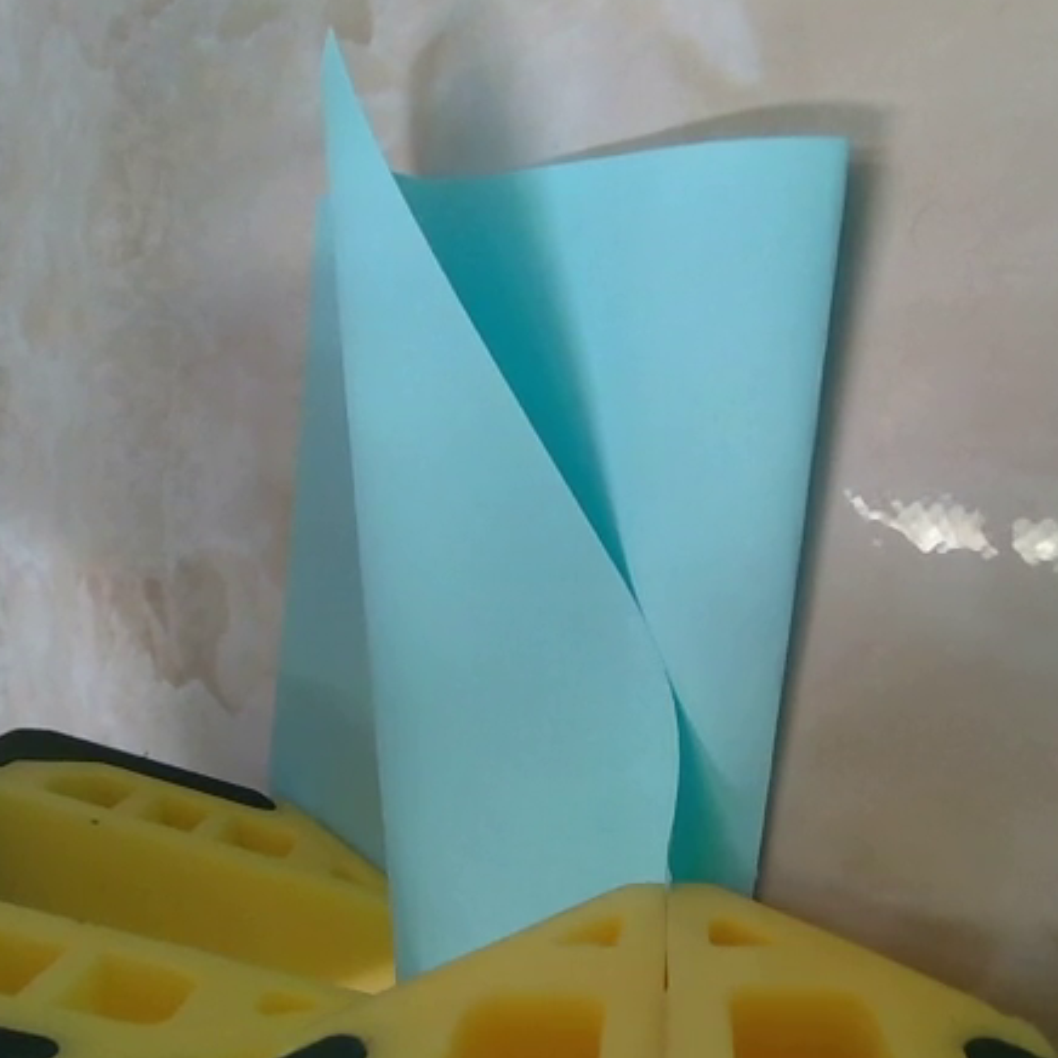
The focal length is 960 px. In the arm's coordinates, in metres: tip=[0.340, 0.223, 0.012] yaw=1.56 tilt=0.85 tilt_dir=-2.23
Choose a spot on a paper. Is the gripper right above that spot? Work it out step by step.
Paper: at (571, 350)
Where the gripper would land: (697, 923)
Offset right in the picture ~ -0.009 m
Offset up in the picture ~ 0.058 m
Picture right, in the arm's axes = (cos(yaw), sin(yaw)) = (cos(1.56), sin(1.56)) = (0.011, 1.000)
Picture up, in the arm's axes = (-sin(yaw), cos(yaw)) = (-1.000, 0.011)
Move = offset right * picture right + offset up * picture up = -0.009 * (0.011, 1.000) + 0.058 * (-1.000, 0.011) = (-0.058, -0.008) m
New position = tip + move = (0.340, 0.223) + (-0.058, -0.008) = (0.282, 0.215) m
Length of the move = sqrt((-0.058)**2 + (-0.008)**2) = 0.059 m
Lined up (within 0.02 m)? 0.059 >= 0.02, so no
